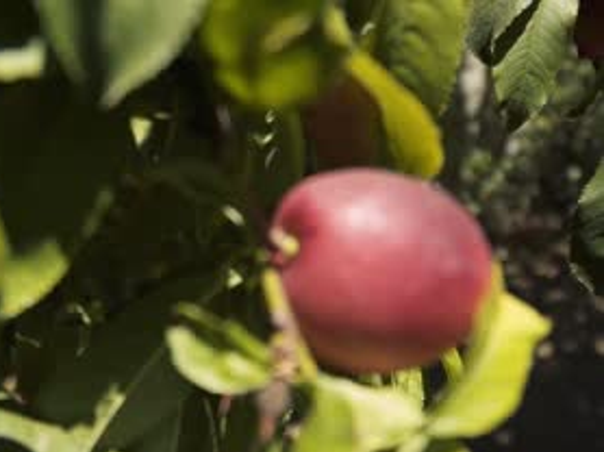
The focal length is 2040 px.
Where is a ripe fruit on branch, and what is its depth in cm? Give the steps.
Location: (379, 268)
Endpoints: (279, 209), (472, 322)
Size in pixels = √((472 - 279)² + (322 - 209)²) = 224 px
Real size ≈ 5.1 cm
Distance from the camera = focal length · real size / size in pixels = 2040 · 5.1 / 224 = 46.4 cm
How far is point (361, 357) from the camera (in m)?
0.474
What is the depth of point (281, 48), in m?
0.451
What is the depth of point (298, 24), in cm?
44.5
